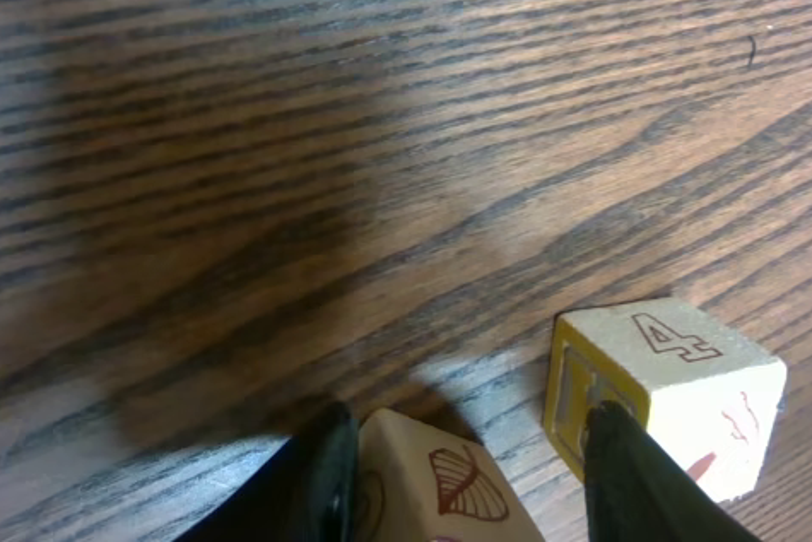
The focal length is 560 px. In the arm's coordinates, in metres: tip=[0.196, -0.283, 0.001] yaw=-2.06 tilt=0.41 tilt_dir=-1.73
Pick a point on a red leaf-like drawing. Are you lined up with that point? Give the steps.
Red leaf-like drawing: at (469, 496)
Going straight down, the gripper lands at: (433, 389)
Error right in the image ≈ -0.002 m
Error up in the image ≈ -0.005 m
Image right, in the arm's axes = (cos(yaw), sin(yaw)) = (cos(-2.06), sin(-2.06)) = (-0.470, -0.883)
Image up, in the arm's axes = (-sin(yaw), cos(yaw)) = (0.883, -0.470)
Move = error right × image right + error up × image up = -0.002 × (-0.470, -0.883) + (-0.005) × (0.883, -0.470) = (-0.003, 0.004) m
Goal = tip + move = (0.196, -0.283) + (-0.003, 0.004) = (0.193, -0.279) m
Length of the move = √((-0.003)² + 0.004²) = 0.005 m
Lined up (within 0.02 m)? 0.005 < 0.02, so yes
